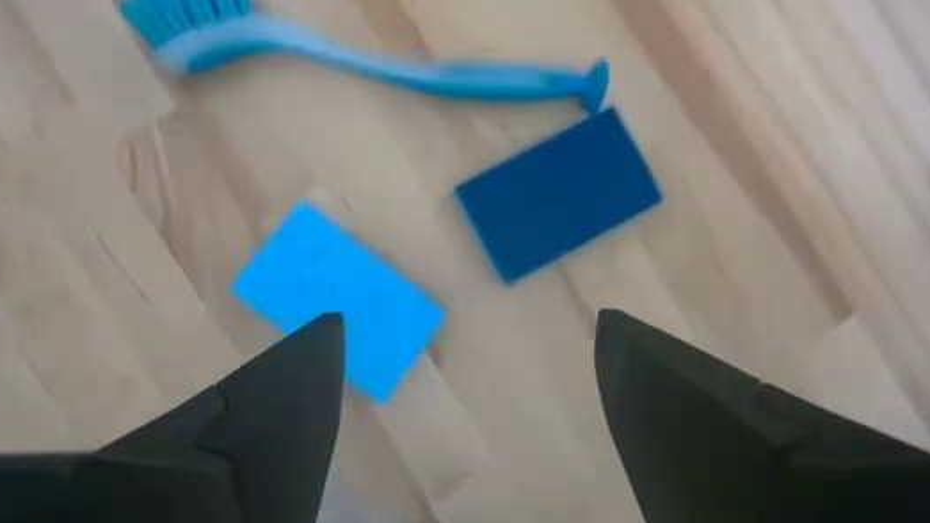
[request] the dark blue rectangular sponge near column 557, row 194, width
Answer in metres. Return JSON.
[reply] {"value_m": 0.061}
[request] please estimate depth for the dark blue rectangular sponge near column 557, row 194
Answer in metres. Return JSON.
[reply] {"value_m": 0.325}
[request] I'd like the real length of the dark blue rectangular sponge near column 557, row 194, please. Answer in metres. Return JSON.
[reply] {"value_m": 0.104}
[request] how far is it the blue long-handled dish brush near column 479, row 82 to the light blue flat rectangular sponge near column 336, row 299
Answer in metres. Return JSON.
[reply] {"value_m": 0.141}
